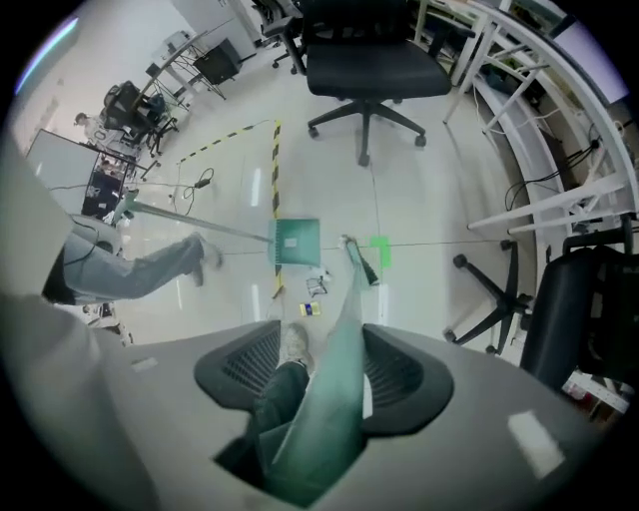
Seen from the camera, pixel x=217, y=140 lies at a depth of 97.5 cm.
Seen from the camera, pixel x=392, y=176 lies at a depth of 69.7 cm.
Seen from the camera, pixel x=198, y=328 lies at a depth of 92.5 cm.
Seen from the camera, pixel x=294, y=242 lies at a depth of 77.5 cm.
